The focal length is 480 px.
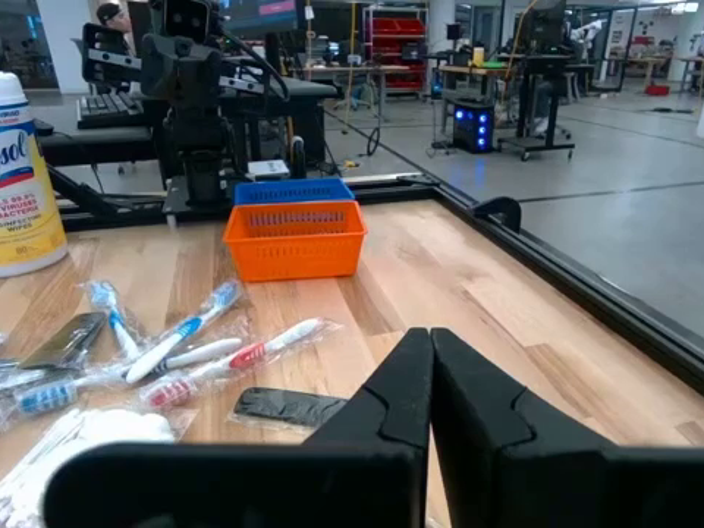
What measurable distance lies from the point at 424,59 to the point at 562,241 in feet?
9.558

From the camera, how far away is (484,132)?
484.3 cm

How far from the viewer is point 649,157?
15.350ft

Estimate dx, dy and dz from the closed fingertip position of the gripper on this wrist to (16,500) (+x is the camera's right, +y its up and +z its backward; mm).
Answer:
(-204, -113, -167)

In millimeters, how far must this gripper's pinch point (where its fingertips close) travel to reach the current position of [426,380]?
32

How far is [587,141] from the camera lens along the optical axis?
5.197m

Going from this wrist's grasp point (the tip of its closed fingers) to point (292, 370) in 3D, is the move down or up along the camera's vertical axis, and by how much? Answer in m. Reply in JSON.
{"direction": "down", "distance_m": 0.068}

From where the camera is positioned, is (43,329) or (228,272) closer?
(43,329)

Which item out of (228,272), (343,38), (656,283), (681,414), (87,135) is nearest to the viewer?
(681,414)

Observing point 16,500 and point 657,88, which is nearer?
point 16,500

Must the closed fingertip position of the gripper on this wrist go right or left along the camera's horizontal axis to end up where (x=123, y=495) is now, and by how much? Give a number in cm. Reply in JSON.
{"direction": "left", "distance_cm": 3.5}

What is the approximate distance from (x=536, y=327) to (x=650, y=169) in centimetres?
481.9

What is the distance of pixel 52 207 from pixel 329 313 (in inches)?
14.56

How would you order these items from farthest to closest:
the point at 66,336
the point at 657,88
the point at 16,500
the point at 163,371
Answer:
the point at 657,88, the point at 66,336, the point at 163,371, the point at 16,500

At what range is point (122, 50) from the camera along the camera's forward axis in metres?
0.506

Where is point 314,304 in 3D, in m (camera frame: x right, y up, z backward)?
(-0.037, -0.041, -0.491)

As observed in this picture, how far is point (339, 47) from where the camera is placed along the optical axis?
176.33 inches

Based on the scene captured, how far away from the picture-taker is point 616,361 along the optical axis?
0.389 metres

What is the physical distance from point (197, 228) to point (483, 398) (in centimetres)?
67.5

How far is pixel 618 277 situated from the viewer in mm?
2483

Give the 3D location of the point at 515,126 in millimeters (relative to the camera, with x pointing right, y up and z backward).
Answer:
(1851, 1548, -5271)

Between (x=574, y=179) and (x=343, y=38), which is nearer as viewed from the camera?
(x=574, y=179)

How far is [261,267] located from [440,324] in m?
0.208

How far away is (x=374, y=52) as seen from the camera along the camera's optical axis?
4854 mm

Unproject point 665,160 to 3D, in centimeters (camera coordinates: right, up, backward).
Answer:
(314.5, 103.9, -455.9)

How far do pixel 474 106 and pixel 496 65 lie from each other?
0.450 metres

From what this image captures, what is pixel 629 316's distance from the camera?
1.389ft
